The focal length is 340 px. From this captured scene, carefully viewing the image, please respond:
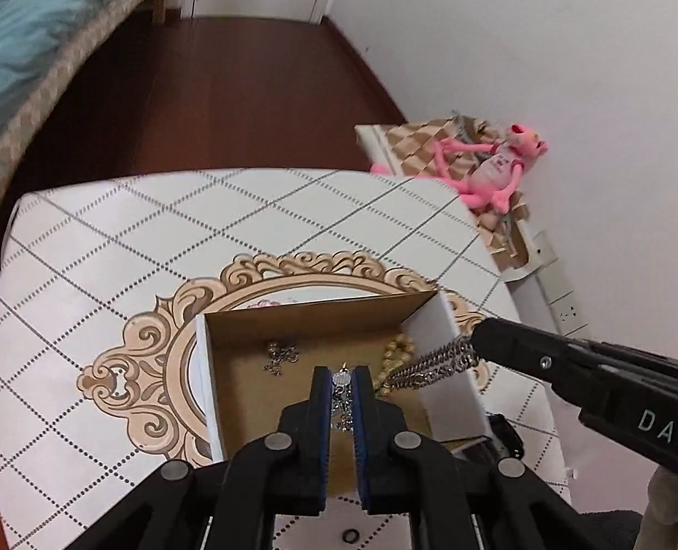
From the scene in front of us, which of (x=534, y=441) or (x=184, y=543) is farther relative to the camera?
(x=534, y=441)

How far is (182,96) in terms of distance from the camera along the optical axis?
3.475ft

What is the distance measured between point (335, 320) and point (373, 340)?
5.8 cm

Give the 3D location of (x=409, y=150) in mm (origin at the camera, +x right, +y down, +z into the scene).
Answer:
(184, -326, 823)

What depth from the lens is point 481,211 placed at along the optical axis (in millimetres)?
814

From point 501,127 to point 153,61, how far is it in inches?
58.14

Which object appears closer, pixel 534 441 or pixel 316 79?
pixel 534 441

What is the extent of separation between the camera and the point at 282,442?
0.252ft

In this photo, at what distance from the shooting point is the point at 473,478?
67mm

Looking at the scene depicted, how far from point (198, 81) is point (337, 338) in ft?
4.41

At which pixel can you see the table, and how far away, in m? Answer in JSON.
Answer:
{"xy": [117, 244], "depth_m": 0.261}

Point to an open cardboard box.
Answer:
(220, 369)

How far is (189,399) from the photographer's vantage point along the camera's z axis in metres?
0.22

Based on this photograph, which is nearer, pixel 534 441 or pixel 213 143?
pixel 534 441

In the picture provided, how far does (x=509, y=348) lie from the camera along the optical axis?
0.405 ft

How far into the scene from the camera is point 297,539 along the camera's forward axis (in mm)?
189

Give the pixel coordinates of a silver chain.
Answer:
(342,400)

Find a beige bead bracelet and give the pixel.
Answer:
(398,353)

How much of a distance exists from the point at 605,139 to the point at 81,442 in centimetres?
94.8

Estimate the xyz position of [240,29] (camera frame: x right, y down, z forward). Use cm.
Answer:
(-57.4, -145.1, 151.5)

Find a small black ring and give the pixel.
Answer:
(351, 535)

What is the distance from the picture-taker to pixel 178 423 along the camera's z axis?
20.9 centimetres
